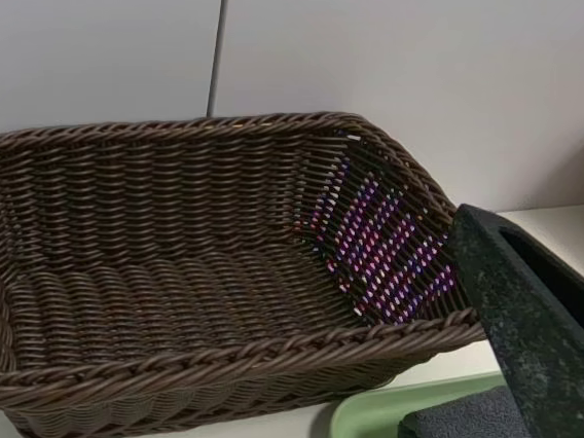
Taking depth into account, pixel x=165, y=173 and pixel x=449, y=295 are 19.0 cm apart.
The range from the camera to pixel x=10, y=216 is 40.5 cm.
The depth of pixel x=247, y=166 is 46.2 cm.
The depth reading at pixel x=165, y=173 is 43.7 cm.
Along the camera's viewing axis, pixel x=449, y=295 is 40.0 cm out.
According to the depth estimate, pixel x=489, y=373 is 44.9 cm from the camera.
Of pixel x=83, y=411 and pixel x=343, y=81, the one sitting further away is pixel x=343, y=81.
